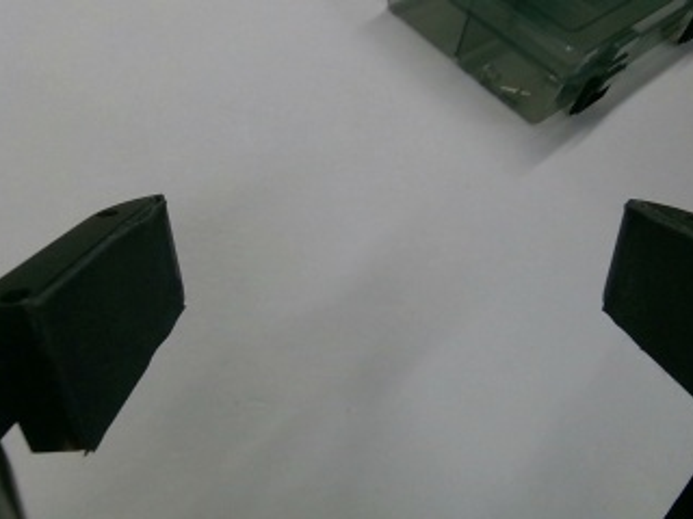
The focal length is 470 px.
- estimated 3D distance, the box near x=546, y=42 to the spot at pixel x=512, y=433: 17.9 cm
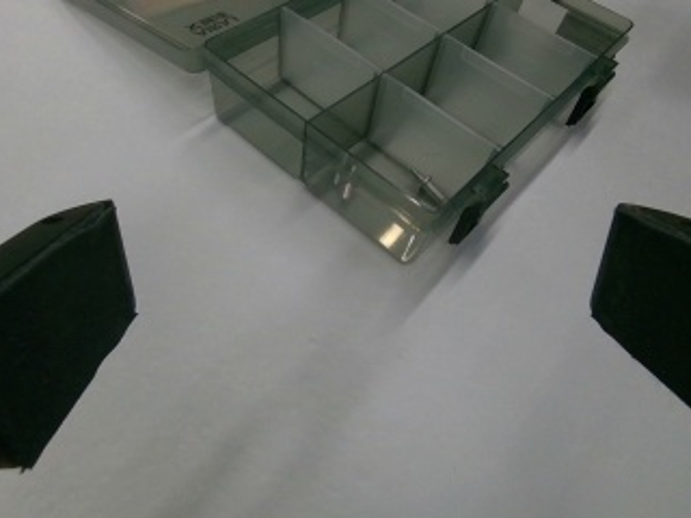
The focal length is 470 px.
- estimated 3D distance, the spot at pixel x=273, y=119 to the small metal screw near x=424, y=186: 7.8 cm
